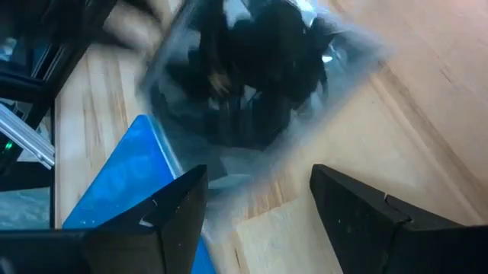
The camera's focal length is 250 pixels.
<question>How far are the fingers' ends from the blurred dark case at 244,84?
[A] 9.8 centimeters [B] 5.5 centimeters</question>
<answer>B</answer>
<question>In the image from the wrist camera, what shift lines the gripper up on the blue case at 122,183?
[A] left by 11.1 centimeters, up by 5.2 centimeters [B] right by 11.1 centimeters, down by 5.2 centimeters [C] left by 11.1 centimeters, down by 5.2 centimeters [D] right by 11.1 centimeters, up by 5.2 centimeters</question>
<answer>C</answer>
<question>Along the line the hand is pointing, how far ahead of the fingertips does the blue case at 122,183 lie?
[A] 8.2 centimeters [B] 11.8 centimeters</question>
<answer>A</answer>
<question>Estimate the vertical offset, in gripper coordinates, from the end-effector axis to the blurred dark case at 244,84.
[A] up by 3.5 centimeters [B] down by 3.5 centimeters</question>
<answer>A</answer>
